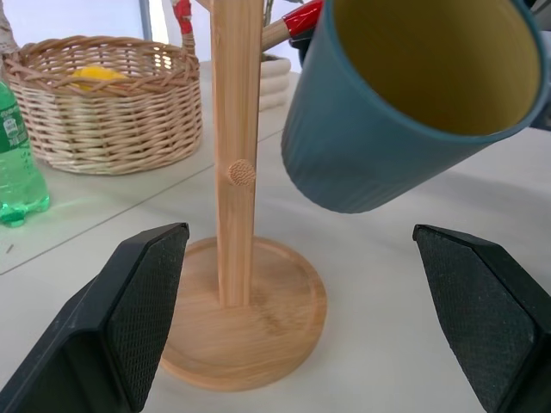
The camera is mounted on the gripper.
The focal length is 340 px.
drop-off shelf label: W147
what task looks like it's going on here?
hanging a mug on a rack or taking it off
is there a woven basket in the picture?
yes, there is one
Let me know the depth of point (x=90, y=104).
Its depth is about 32.8 centimetres.
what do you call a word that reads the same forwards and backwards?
a word that reads the same both ways is called a palindrome.
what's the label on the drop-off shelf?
W147
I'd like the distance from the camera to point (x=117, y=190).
36.9 centimetres, roughly.
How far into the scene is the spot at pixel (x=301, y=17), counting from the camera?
About 14.1 centimetres.
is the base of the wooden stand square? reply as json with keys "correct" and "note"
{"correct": false, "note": "the base of the wooden stand is round, not square"}
